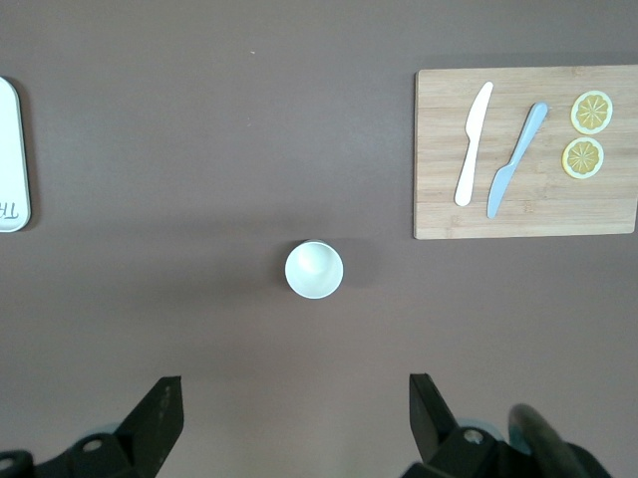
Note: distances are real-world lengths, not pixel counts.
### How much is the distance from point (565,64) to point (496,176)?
0.183 meters.

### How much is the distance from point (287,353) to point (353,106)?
0.388 meters.

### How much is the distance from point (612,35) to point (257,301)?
0.636 meters.

